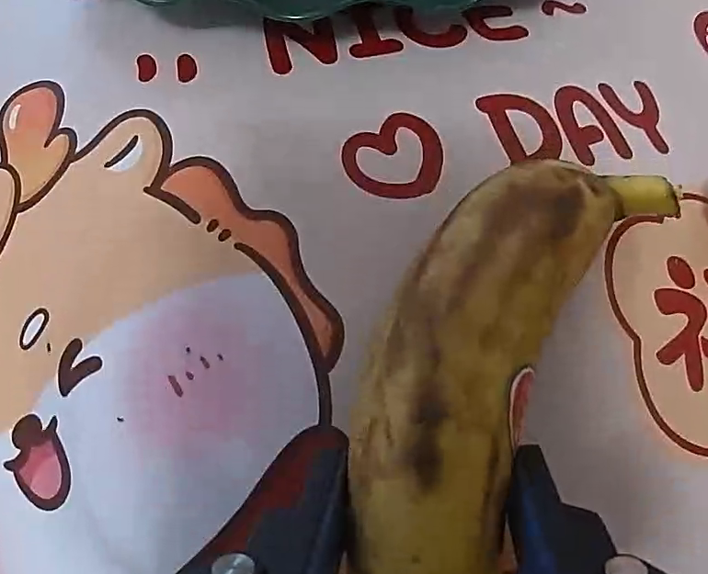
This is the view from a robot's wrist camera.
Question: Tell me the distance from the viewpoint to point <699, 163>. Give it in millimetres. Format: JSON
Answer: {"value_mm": 166}

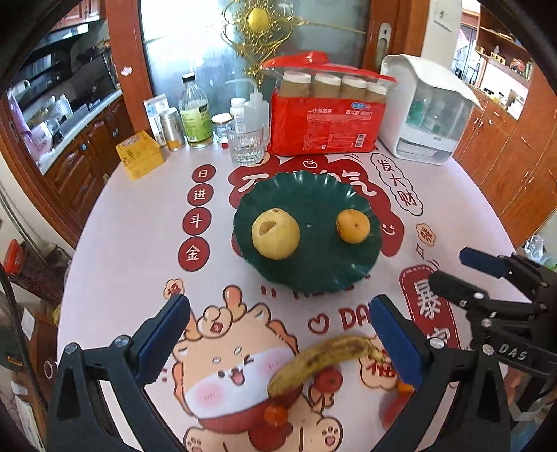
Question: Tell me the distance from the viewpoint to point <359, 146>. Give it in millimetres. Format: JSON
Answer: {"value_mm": 477}

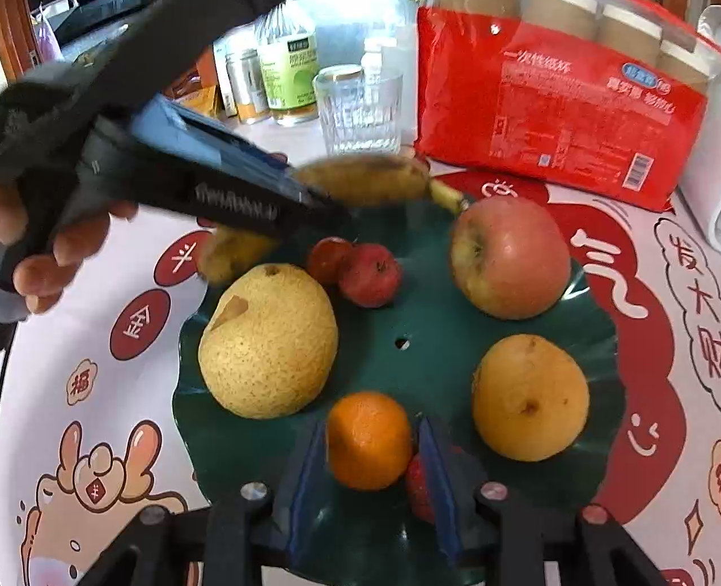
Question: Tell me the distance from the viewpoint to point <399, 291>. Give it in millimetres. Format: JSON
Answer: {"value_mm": 204}

